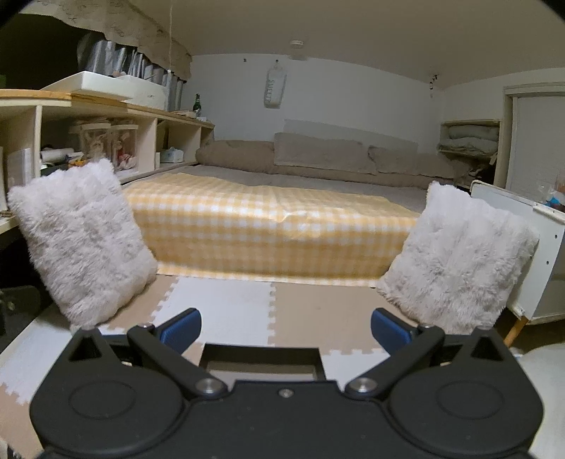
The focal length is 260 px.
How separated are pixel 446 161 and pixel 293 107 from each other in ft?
4.434

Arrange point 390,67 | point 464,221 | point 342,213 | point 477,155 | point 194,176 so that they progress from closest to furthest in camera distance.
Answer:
point 464,221 < point 342,213 < point 194,176 < point 477,155 < point 390,67

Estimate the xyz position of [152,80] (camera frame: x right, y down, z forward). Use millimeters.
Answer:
(-879, -1057, 1273)

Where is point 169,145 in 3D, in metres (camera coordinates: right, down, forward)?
(-0.833, -0.690, 1.605)

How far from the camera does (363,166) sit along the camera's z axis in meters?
1.762

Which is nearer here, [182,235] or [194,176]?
[182,235]

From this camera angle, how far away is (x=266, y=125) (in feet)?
6.287

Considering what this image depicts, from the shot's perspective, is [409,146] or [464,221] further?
[409,146]

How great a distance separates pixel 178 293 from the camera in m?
0.652

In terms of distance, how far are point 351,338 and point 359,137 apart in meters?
1.837

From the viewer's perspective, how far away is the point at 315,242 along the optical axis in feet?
2.303

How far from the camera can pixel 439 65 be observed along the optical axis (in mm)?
1341

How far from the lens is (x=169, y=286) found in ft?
2.232

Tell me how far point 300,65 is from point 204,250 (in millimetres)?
1778

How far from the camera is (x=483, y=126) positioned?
1.344 metres

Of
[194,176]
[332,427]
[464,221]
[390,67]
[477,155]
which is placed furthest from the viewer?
[390,67]

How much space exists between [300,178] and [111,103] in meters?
1.224

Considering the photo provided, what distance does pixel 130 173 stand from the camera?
0.889m

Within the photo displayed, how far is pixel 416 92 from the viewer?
1.776 m

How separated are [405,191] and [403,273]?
122.1 cm

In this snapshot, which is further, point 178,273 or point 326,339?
point 178,273

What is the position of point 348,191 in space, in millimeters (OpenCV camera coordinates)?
(348, -320, 1511)

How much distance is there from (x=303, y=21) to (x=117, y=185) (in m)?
1.442
